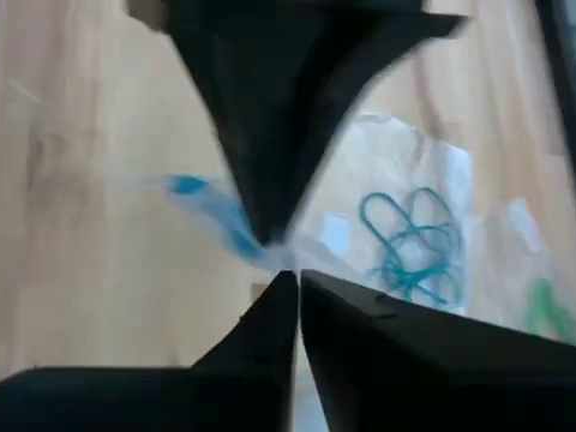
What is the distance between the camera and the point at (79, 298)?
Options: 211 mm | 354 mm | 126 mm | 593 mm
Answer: 211 mm
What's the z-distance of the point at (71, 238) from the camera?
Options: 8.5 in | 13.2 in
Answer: 8.5 in
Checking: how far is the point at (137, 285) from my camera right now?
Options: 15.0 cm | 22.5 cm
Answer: 22.5 cm
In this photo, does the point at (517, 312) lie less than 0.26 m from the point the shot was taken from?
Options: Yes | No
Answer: No
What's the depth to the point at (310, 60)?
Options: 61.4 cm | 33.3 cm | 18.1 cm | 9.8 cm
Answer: 9.8 cm
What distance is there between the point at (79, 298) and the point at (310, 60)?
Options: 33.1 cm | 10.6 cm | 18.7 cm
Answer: 18.7 cm
